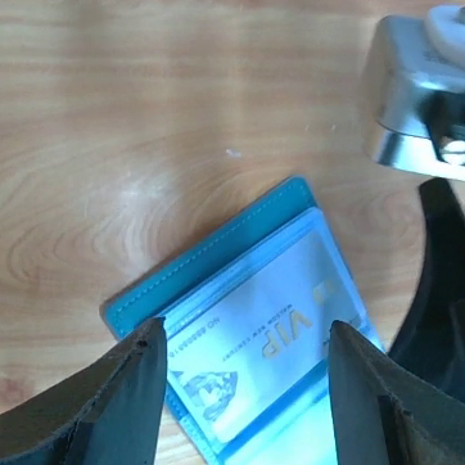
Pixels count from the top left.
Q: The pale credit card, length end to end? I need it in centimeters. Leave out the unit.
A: 9.2
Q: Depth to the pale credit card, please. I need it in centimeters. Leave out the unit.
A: 23.5
